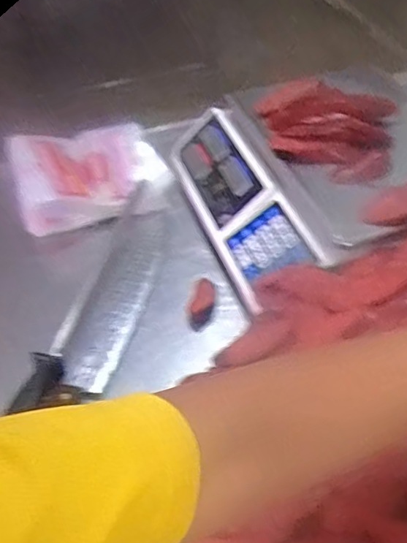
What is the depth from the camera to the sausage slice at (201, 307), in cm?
64.2
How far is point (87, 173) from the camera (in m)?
0.719
